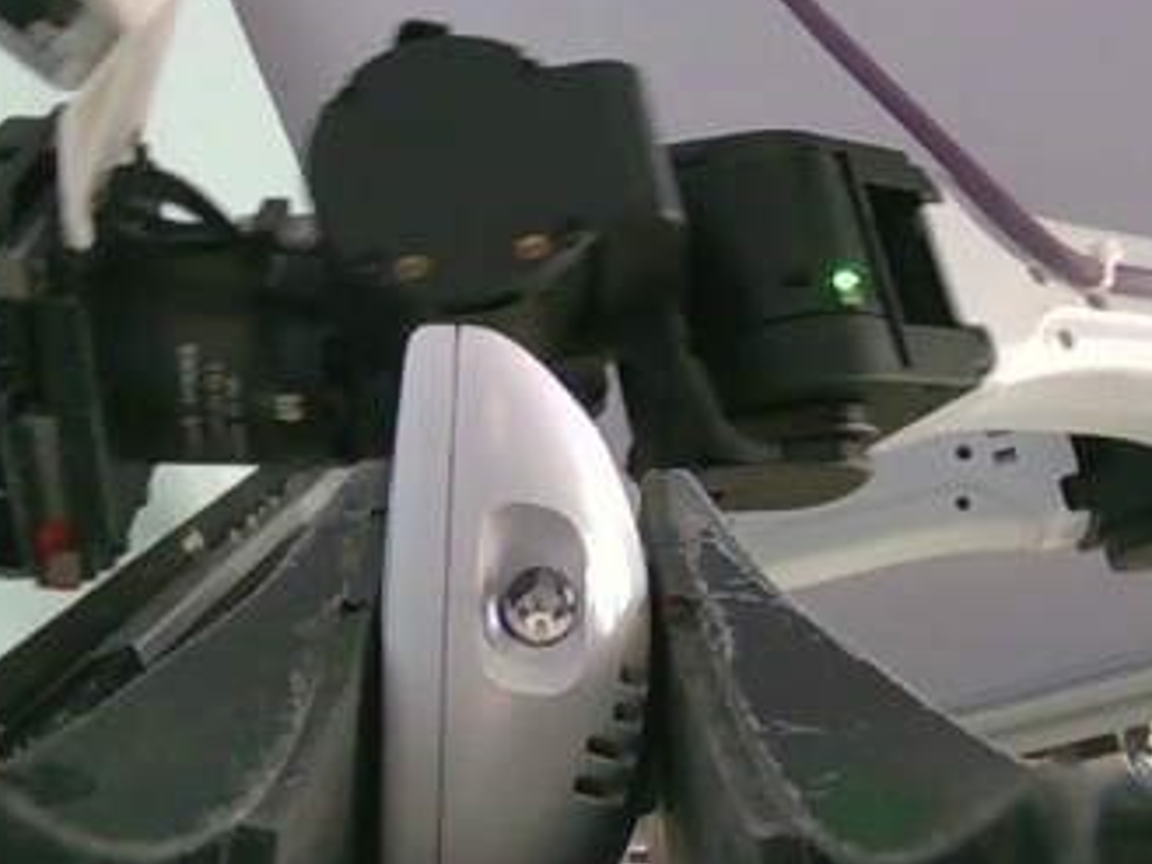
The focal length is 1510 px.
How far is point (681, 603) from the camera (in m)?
0.108
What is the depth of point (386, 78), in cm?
28.6
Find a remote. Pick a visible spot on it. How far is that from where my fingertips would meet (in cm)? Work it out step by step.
Where the fingertips would meet: at (533, 509), depth ~ 14.9 cm
Remote: at (509, 648), depth ~ 10.0 cm
Ahead = object depth - fingertip depth = 10.0 - 14.9 = -4.9 cm
Right of the fingertips ~ -0.1 cm
Down from the fingertips ~ 0.3 cm
Distance = sqrt(ahead**2 + right**2 + down**2) = sqrt((-4.9)**2 + (-0.1)**2 + 0.3**2) = 4.9 cm
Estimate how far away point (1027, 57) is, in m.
0.789
